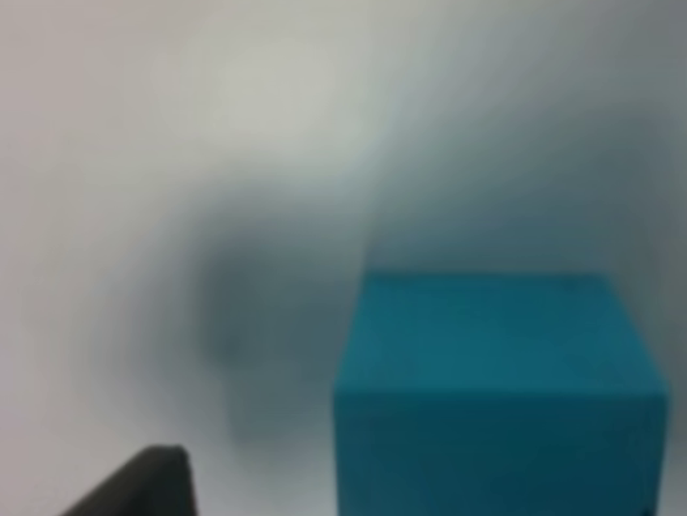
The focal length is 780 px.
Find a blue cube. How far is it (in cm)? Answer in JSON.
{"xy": [496, 419], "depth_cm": 9.5}
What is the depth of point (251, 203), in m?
0.120
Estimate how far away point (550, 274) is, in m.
0.122
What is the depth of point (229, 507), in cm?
13.8
